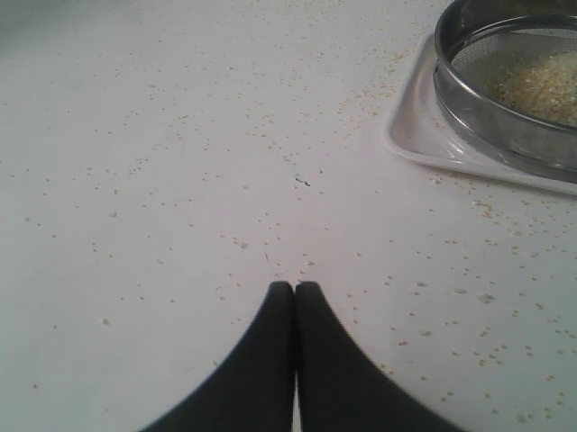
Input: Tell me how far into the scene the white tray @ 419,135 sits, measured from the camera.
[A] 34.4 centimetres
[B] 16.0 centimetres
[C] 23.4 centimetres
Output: A
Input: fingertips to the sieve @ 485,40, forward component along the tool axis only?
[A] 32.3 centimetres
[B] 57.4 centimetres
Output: A
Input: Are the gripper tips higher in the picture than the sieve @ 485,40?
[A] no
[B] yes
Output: A
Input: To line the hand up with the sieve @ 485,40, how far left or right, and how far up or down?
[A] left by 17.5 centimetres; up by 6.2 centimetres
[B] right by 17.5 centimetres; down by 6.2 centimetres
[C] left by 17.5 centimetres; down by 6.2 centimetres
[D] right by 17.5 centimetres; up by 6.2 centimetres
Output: D
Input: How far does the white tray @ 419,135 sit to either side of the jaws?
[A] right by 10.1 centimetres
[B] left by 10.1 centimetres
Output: A
